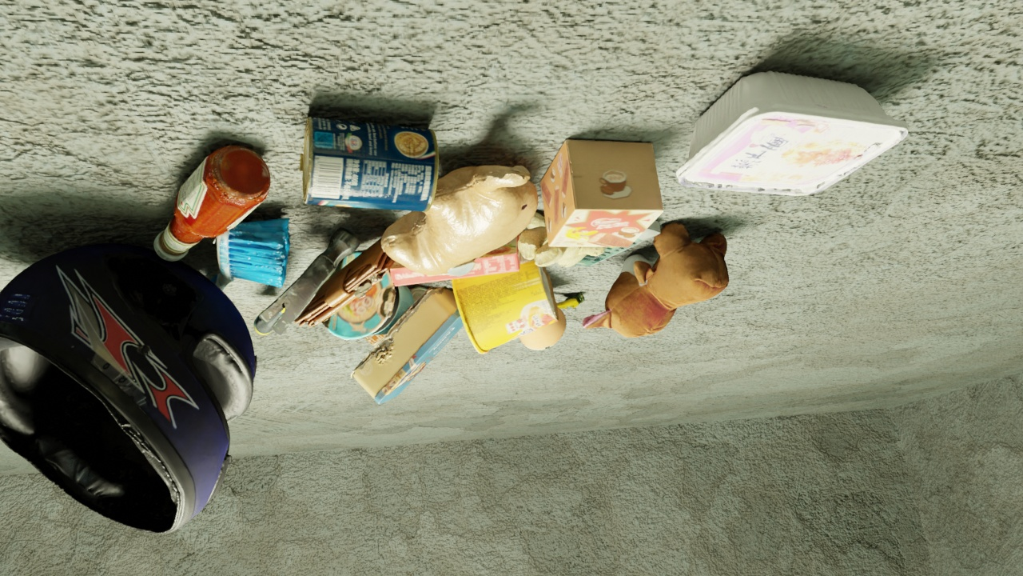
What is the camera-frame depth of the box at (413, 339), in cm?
97.8
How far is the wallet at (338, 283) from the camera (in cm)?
85.4
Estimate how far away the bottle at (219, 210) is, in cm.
72.5
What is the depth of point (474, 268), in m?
0.87
